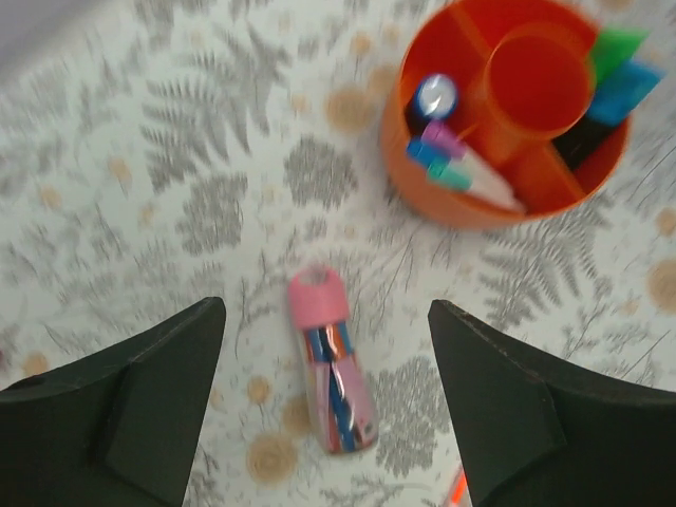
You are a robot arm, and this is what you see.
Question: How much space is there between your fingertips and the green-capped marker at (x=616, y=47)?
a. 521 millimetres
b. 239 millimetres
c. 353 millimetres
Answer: b

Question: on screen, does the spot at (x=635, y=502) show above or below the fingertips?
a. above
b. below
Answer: b

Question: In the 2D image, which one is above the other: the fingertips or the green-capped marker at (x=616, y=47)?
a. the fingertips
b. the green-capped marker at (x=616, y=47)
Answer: b

